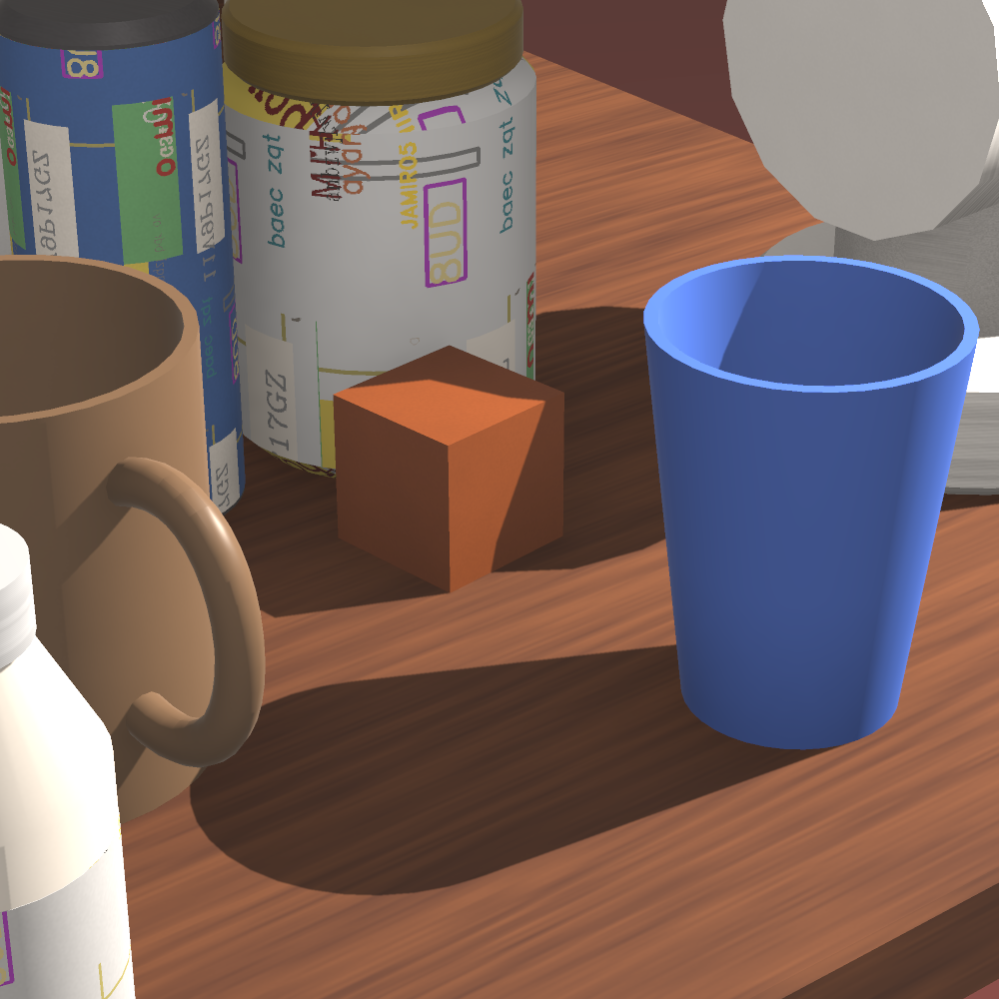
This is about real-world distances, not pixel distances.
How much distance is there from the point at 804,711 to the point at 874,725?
0.066 ft

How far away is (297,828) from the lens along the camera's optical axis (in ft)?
1.80

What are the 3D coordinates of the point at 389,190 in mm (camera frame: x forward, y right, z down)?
(641, -27, -75)

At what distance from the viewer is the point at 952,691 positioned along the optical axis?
0.59 m

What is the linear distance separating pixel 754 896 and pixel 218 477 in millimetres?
195

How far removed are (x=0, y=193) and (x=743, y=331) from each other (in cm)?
29.6

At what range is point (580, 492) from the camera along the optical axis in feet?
2.23

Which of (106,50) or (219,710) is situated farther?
(106,50)

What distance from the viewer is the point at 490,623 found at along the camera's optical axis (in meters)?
0.62

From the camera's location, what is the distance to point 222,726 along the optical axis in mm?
515

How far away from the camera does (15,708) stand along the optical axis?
40.3 centimetres

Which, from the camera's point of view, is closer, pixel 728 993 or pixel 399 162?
pixel 728 993

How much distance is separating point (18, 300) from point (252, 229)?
10.0 centimetres

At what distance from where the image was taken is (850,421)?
526mm

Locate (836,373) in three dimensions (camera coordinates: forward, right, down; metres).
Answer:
(0.588, 0.075, -0.028)

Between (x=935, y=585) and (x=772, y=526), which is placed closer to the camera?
(x=772, y=526)

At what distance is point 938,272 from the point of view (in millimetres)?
673
